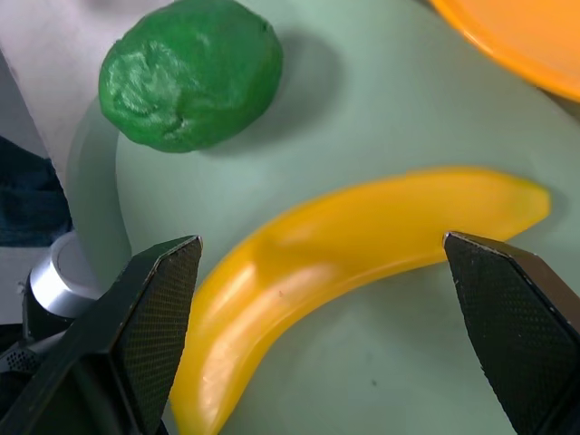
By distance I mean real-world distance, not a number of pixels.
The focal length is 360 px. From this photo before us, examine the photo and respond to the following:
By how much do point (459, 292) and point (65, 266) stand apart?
1.095ft

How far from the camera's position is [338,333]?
0.139 metres

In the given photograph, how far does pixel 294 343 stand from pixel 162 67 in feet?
0.374

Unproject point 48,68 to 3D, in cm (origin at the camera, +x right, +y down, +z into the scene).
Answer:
(-14.3, -8.9, 21.3)

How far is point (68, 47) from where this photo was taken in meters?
0.209

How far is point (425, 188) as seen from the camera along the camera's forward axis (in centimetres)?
12.1

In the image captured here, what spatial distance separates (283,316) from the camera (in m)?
0.125

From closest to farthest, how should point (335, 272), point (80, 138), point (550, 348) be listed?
point (550, 348) → point (335, 272) → point (80, 138)

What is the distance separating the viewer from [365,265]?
12.0 centimetres

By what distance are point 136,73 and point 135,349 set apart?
0.099m

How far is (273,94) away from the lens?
0.456 feet

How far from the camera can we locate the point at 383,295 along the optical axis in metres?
0.135

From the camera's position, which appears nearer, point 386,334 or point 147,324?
point 147,324

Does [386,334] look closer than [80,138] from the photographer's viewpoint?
Yes

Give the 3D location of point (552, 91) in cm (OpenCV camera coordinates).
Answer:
(8.8, -4.2, 11.8)

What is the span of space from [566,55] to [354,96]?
72 millimetres

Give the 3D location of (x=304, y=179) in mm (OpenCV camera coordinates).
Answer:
(7, -15, 150)

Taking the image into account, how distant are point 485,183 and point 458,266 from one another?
0.041 meters

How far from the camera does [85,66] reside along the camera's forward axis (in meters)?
0.203

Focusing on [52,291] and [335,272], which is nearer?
[335,272]

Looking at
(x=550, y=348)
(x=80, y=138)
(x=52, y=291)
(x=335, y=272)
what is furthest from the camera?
(x=52, y=291)

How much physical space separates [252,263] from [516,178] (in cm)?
9.4

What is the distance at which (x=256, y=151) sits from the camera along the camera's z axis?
15.7 centimetres
